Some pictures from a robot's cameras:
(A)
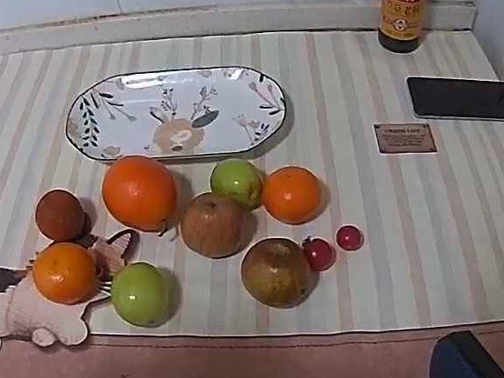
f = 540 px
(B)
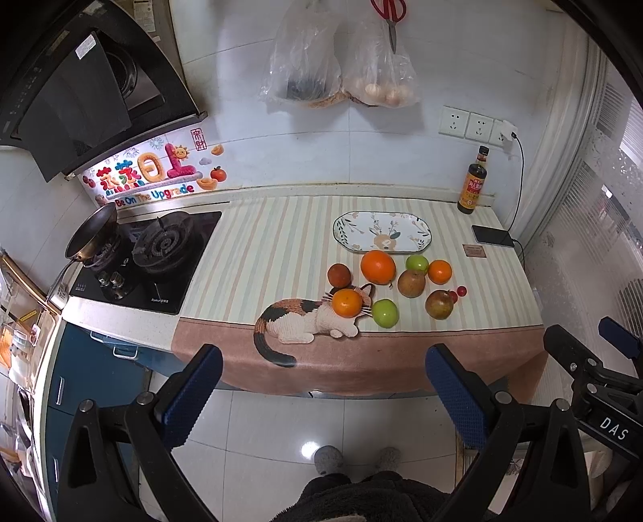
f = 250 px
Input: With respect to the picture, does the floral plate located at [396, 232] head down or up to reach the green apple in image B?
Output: down
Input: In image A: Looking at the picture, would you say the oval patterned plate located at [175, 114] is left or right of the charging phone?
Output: left
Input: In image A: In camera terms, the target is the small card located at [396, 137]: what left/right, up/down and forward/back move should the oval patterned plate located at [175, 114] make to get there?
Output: 27.3 centimetres to the right / 3.2 centimetres down / 5.4 centimetres back
